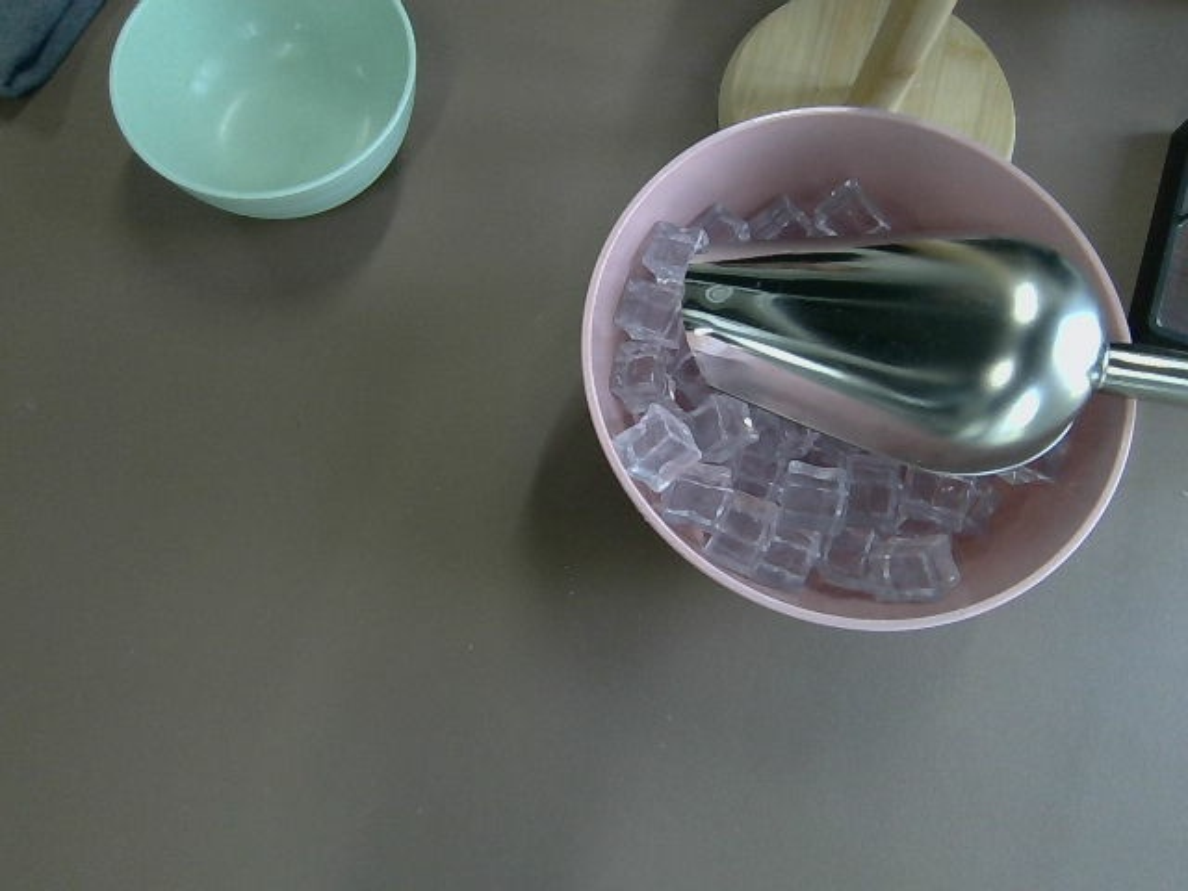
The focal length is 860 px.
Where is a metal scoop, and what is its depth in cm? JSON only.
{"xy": [947, 353], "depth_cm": 29.3}
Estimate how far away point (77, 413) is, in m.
0.39
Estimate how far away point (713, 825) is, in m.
0.35
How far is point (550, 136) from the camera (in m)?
0.43
